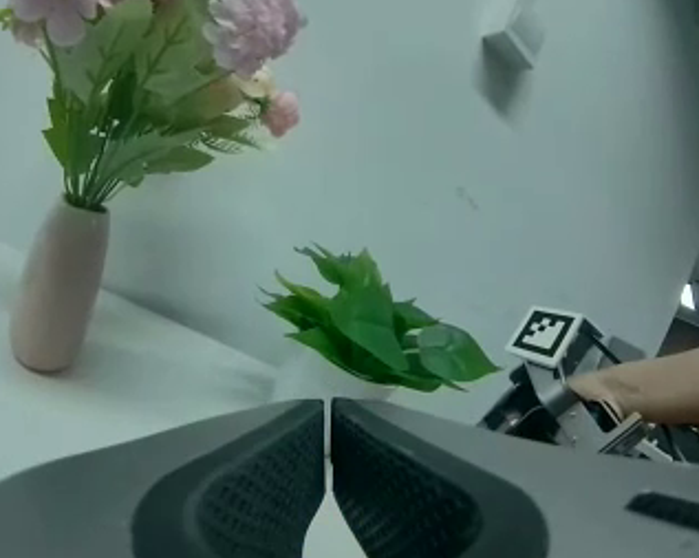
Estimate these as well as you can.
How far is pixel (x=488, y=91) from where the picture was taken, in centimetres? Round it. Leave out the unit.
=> 47
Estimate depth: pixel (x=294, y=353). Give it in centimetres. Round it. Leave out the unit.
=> 29
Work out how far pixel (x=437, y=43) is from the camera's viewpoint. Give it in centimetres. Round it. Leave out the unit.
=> 40
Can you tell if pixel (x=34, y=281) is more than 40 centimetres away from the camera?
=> no
